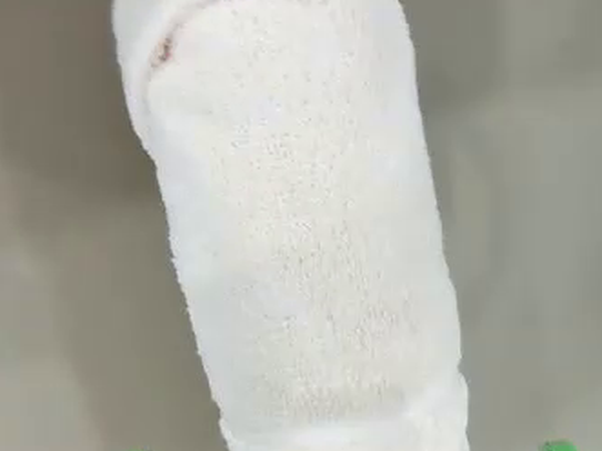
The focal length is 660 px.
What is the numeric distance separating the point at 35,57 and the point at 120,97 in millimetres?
30

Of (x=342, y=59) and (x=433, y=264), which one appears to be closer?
(x=342, y=59)

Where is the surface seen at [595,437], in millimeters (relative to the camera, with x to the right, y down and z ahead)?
(127, 90, 254)

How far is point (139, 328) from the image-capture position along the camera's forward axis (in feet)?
0.672

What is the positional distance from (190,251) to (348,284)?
3.7 cm

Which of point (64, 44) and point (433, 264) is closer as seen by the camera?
point (433, 264)

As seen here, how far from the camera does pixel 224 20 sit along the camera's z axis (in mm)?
131

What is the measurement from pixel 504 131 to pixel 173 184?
130mm

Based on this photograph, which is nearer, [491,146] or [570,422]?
[491,146]

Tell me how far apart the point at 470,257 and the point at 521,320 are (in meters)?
0.035

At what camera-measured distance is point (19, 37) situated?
18.5 cm

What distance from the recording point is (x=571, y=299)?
0.242 meters

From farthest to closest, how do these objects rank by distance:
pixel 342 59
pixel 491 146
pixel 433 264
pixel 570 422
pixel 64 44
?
pixel 570 422
pixel 491 146
pixel 64 44
pixel 433 264
pixel 342 59

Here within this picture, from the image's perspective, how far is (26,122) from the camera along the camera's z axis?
0.621 feet

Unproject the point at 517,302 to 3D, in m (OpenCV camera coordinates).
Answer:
(0.081, 0.028, 0.236)

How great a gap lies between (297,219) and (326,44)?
0.037 meters

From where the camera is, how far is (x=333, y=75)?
137 mm

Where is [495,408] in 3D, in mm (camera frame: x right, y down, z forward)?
(75, 70, 240)

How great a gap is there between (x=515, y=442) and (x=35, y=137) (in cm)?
20.9

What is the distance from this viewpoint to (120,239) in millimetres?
201

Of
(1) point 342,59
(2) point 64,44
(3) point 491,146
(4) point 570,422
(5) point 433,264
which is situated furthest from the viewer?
(4) point 570,422

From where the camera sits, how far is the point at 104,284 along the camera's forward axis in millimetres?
201

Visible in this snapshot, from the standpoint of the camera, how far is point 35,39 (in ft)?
0.613
